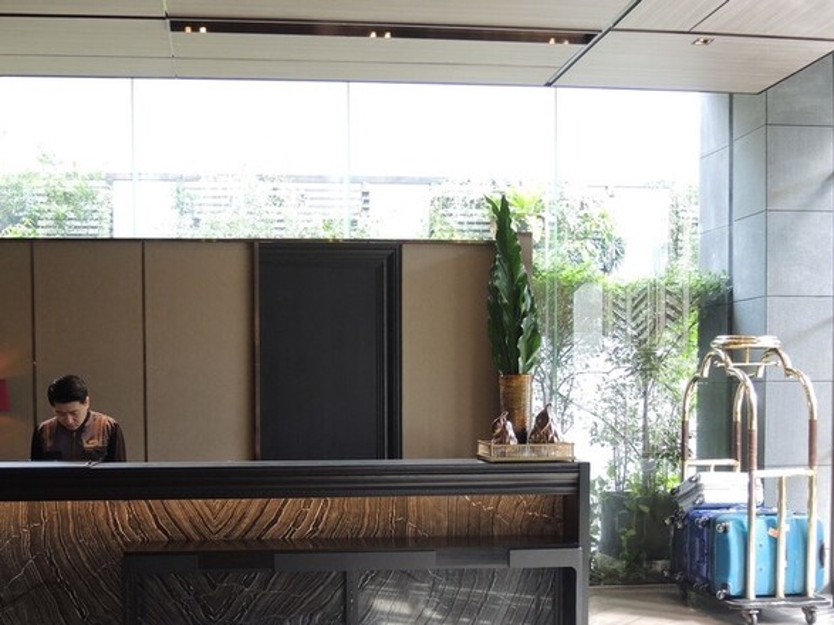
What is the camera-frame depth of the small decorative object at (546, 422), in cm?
436.1
